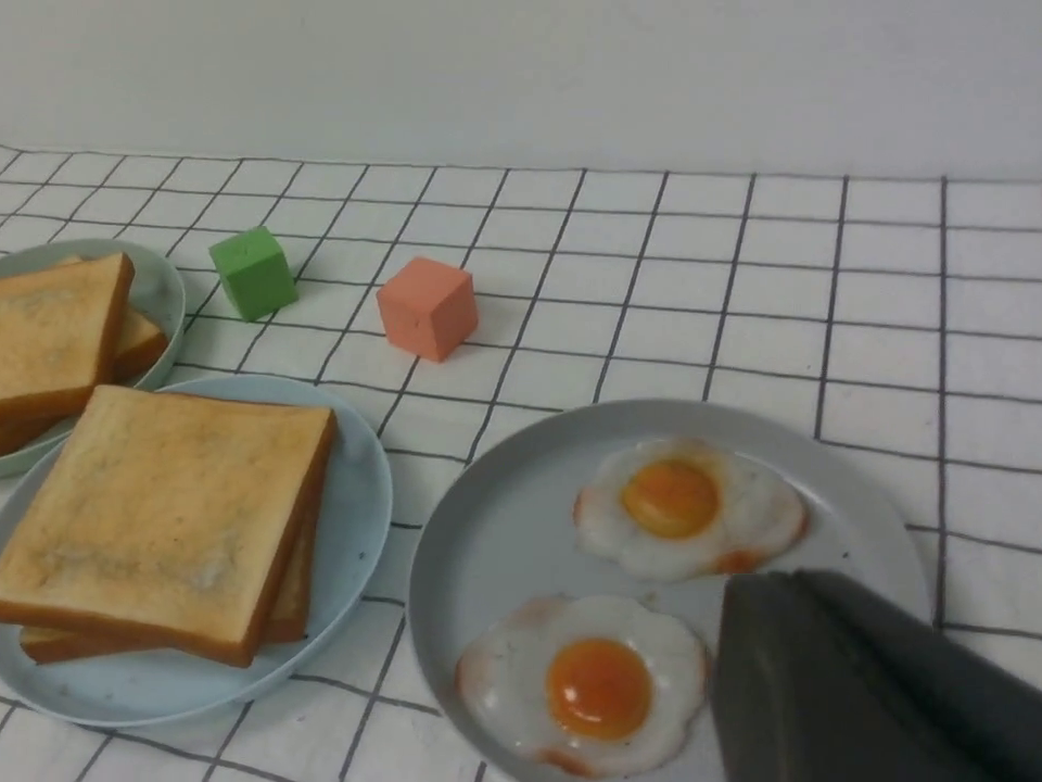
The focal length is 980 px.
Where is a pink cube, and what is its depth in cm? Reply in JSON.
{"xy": [427, 305], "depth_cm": 48.6}
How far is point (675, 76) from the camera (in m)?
0.54
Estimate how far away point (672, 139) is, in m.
0.57
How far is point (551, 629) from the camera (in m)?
0.38
